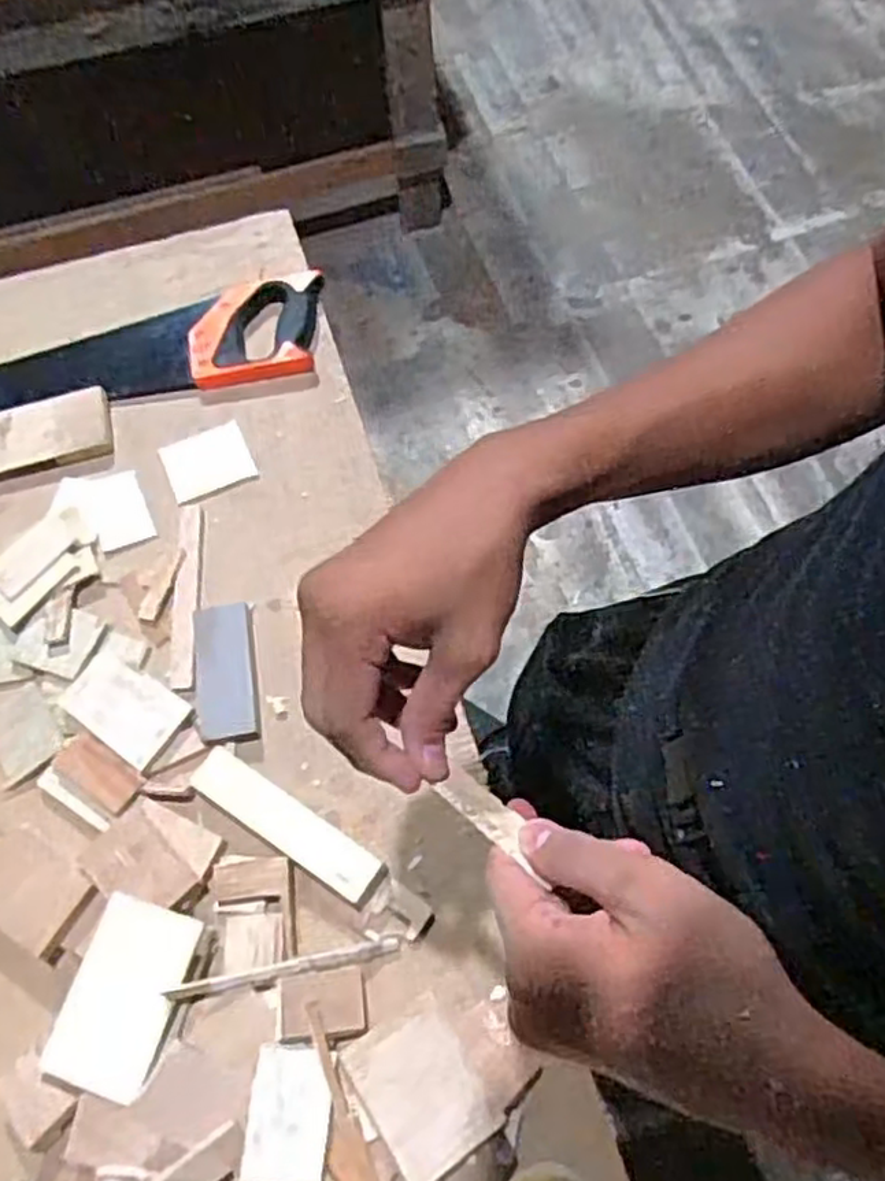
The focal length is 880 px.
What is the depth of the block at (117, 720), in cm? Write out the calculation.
Edges: (81, 673), (169, 743)
Actual size ≈ 9.5 cm
Apparent size = sqrt((169 - 81)^2 + (743 - 673)^2) = 112 px
Distance = focal length * actual size / apparent size = 880 * 9.5 / 112 = 74.6 cm
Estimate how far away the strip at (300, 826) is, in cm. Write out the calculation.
Edges: (202, 762), (375, 890)
Actual size ≈ 17.1 cm
Apparent size = sqrt((375 - 202)^2 + (890 - 762)^2) = 215 px
Distance = focal length * actual size / apparent size = 880 * 17.1 / 215 = 70.0 cm
